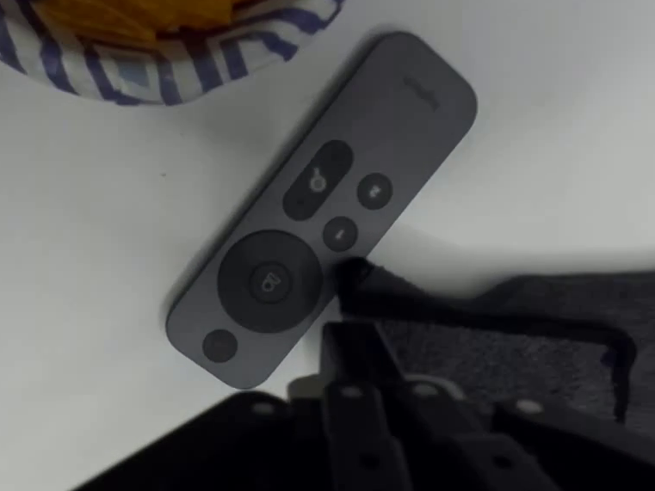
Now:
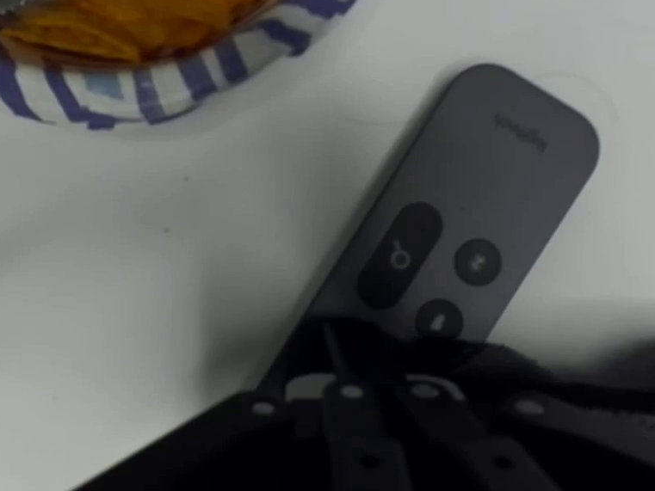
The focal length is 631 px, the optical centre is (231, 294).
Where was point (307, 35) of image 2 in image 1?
[295, 47]
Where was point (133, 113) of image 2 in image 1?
[155, 97]
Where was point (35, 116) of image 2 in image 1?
[74, 92]
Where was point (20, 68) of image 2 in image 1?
[64, 53]
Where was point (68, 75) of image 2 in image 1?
[104, 62]
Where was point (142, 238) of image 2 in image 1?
[143, 179]
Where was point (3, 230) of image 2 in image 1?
[26, 165]
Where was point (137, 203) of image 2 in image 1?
[140, 150]
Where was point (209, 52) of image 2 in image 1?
[219, 55]
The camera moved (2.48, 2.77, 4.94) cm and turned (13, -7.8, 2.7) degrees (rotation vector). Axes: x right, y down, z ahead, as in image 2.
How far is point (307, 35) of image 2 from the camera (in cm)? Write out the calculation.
Same point in image 1: (295, 47)
Lens distortion: small
With the camera's turn undone = (295, 47) rotated by (-13, 7.8, -2.7) degrees = (369, 193)
Shift in y = 193 - 35 = 158 px
Pixels from centre = 193 - 294 = -101 px
Depth = (focal length * move down - pixels from centre * move ahead) / shift = (631 * 2.77 - (-101) * 4.94) / 158 = (1747.87 - (-498.94)) / 158 = 2246.81 / 158 = 14.2 cm
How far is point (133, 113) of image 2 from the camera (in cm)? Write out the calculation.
Same point in image 1: (155, 97)
Lens distortion: small
With the camera's turn undone = (155, 97) rotated by (-13, 7.8, -2.7) degrees = (238, 249)
Shift in y = 249 - 113 = 136 px
Pixels from centre = 249 - 294 = -45 px
Depth = (focal length * move down - pixels from centre * move ahead) / shift = (631 * 2.77 - (-45) * 4.94) / 136 = (1747.87 - (-222.3)) / 136 = 1970.17 / 136 = 14.5 cm
